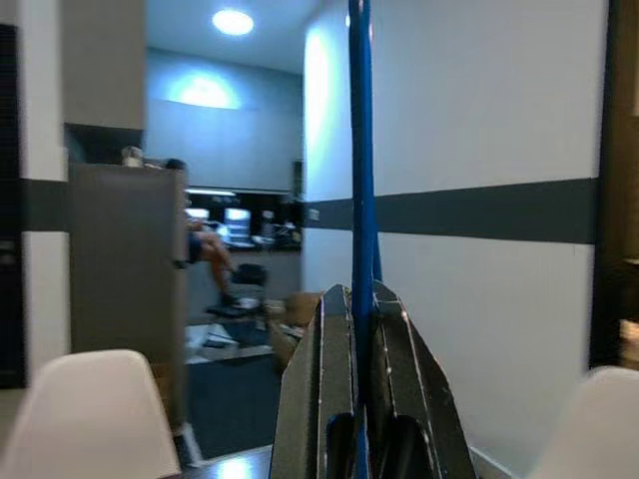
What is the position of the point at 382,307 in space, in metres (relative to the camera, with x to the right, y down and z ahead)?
(0.013, 0.015, 0.086)

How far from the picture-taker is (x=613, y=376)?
0.907m

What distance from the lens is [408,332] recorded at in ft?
0.265

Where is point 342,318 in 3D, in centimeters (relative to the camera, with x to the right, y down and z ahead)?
(0.4, 1.7, 8.5)

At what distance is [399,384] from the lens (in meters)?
0.070

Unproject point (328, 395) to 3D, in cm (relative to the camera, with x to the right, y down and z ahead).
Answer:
(0.1, 2.7, 6.9)

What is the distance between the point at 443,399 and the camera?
0.228ft

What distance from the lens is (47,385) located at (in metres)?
0.939

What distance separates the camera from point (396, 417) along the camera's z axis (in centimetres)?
6.6

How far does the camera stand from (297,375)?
0.075m

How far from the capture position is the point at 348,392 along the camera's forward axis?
7.0cm

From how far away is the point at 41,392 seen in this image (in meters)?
0.932
